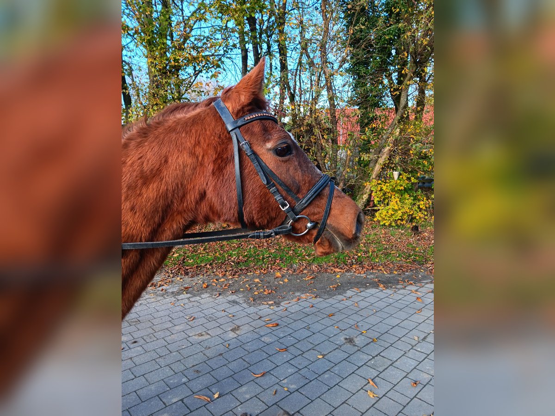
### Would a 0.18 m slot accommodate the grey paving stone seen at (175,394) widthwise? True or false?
True.

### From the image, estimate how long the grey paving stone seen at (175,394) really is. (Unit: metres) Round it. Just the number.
0.2

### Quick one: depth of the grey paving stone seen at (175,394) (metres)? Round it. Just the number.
2.0

